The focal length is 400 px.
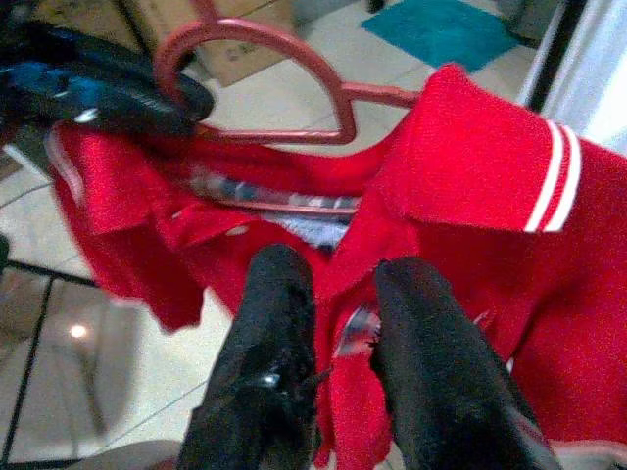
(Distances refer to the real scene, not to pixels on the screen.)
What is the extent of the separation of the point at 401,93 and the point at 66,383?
1.077m

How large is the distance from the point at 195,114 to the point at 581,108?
42.5cm

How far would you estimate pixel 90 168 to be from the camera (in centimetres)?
18.1

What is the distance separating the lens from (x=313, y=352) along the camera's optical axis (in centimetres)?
7.1

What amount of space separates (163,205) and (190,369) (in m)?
0.780

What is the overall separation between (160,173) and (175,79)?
5.4cm

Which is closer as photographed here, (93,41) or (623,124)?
(93,41)

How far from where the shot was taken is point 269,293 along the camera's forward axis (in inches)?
2.95

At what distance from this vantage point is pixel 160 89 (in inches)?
6.64

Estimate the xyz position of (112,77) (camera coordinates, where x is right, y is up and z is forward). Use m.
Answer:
(-0.088, 0.067, 0.168)

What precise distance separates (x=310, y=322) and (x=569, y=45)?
53.1cm

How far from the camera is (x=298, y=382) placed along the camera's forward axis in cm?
6.3

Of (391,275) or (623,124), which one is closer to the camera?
(391,275)

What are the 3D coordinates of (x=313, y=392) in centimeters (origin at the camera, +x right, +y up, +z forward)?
(0.0, -2.6, 6.5)

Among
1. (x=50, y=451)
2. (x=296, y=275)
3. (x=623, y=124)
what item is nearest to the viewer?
(x=296, y=275)

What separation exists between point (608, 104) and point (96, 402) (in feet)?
3.490

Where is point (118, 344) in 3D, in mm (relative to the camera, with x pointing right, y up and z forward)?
(-478, -268, 948)

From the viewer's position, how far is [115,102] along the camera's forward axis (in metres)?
0.164

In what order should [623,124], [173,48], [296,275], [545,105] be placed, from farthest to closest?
[545,105] → [623,124] → [173,48] → [296,275]

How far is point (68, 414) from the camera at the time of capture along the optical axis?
89.1 centimetres

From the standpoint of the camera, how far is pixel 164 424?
836 millimetres

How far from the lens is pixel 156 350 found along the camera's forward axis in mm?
920

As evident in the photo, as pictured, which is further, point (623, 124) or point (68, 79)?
point (623, 124)
